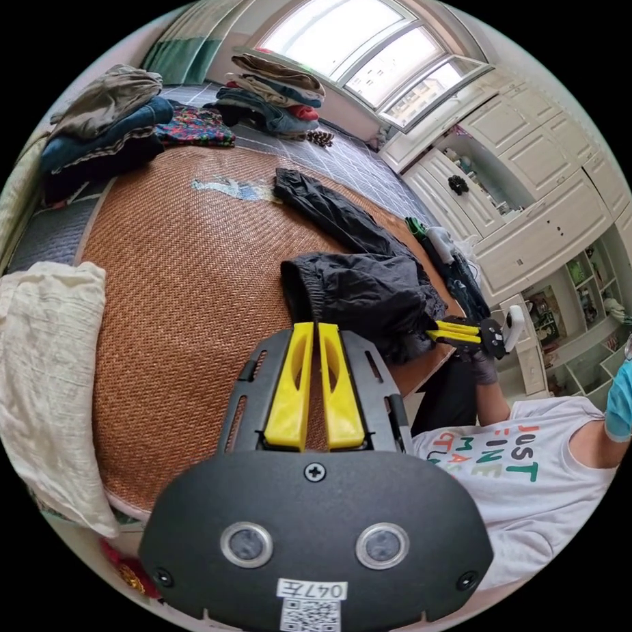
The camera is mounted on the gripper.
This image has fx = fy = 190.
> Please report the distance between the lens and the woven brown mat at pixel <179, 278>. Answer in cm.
18.9 centimeters
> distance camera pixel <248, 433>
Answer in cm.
6.0 centimeters
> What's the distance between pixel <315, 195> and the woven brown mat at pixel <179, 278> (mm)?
357 millimeters
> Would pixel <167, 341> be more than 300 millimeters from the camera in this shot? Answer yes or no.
No
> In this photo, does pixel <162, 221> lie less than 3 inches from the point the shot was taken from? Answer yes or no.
No
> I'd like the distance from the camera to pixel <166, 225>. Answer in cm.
20.2 centimeters
